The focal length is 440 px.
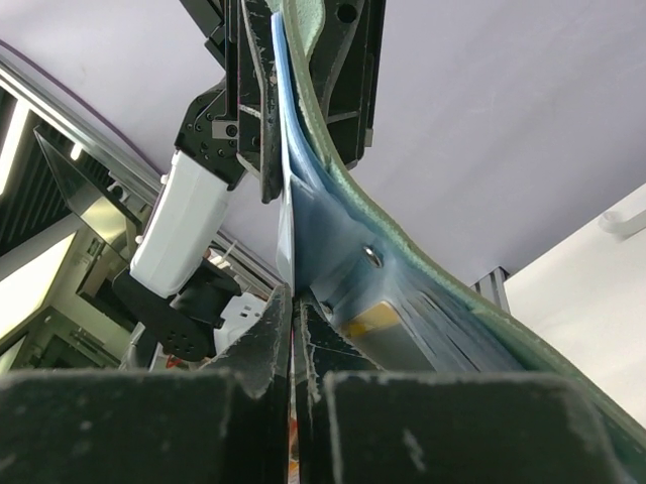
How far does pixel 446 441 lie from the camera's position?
0.031 meters

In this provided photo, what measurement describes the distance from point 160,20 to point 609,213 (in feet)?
2.170

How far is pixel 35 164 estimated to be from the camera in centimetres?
348.5

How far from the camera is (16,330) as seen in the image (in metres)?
4.381

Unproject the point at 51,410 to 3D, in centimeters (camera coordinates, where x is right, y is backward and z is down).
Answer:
(-2.0, -3.1, 1.3)

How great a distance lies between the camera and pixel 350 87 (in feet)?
0.644

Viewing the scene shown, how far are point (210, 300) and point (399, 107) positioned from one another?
376mm

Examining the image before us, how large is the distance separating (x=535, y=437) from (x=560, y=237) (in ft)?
2.366

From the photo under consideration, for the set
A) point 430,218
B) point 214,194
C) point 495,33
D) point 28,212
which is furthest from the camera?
point 28,212

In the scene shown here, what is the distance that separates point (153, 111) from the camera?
0.710m

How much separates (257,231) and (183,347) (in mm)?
345

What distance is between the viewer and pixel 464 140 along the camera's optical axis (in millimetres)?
627

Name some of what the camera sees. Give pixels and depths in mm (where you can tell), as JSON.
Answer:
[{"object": "pale grey-white card", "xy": [284, 242]}, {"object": "blue-silver pockets", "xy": [326, 217], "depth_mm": 124}, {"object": "tan-gold card", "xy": [371, 321]}]

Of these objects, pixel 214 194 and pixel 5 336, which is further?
pixel 5 336

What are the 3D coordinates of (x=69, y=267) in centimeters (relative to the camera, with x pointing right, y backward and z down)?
(-287.7, -476.1, 29.2)

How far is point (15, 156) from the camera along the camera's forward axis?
3177 mm

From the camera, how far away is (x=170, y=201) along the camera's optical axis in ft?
1.214

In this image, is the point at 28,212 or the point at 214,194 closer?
the point at 214,194
